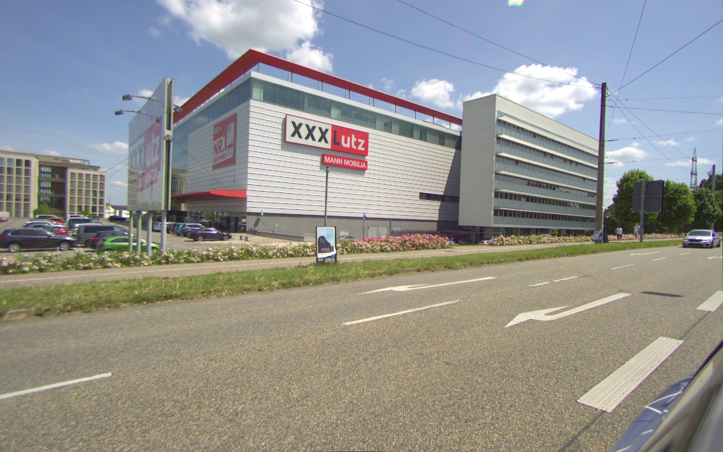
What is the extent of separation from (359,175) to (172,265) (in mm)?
61972

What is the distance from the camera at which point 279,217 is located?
203 feet

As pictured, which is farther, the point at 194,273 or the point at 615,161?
the point at 615,161

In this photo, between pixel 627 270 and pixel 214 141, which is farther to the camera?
pixel 214 141

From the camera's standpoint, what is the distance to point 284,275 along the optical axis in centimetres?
929

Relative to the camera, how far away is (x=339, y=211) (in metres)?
69.4

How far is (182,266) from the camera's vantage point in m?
11.3

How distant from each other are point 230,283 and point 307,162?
190 ft

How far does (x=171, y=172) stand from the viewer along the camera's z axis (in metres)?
12.4

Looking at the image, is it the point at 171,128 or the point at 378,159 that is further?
the point at 378,159

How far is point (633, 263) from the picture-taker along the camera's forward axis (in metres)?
14.7

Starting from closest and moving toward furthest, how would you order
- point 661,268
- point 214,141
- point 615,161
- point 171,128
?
point 171,128, point 661,268, point 615,161, point 214,141

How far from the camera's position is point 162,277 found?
8.36 m

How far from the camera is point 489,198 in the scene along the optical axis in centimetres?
7211

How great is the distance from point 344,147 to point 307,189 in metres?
11.0

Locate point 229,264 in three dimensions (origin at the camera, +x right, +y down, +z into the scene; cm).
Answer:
(-404, 130, 1186)

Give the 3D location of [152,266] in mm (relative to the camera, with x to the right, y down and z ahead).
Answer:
(-6171, 1294, 11279)

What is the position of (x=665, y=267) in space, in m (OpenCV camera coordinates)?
(11.07, 1.60, 13.42)

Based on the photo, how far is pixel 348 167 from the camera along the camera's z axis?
232 ft

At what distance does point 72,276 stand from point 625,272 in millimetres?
15917

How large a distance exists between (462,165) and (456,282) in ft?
234

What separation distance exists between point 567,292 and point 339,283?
5.26 metres

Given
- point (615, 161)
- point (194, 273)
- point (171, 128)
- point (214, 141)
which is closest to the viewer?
point (194, 273)
